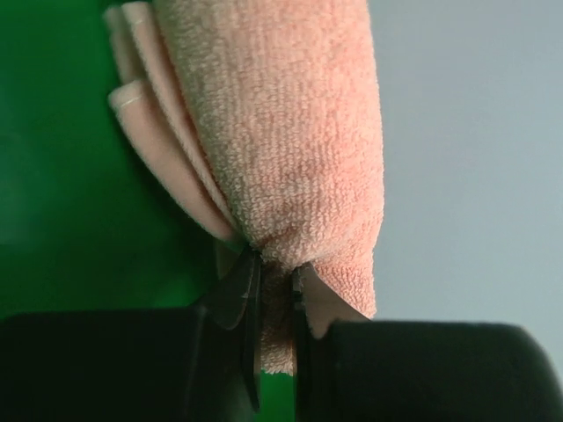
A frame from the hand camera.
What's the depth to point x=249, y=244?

Point x=249, y=244 sits 13.1 cm from the camera.

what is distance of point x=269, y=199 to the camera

Point x=269, y=199 lies at roughly 12.0 cm from the camera.

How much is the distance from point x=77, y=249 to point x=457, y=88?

The segment joining point x=77, y=249 and point x=457, y=88 has a length of 22.0 cm.

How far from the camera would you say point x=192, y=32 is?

From the lens, point x=192, y=32 is about 11.0 cm away.

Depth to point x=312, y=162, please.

The photo places point x=312, y=162 at a depth of 12.0 cm.

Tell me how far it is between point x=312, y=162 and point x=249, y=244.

Point x=312, y=162 and point x=249, y=244 sit about 3.9 cm from each other.

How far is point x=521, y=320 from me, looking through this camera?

Relative to the camera, point x=521, y=320 sits at a depth of 29.2 cm.

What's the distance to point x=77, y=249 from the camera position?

The estimated depth of point x=77, y=249 from the camera is 10.9 cm.

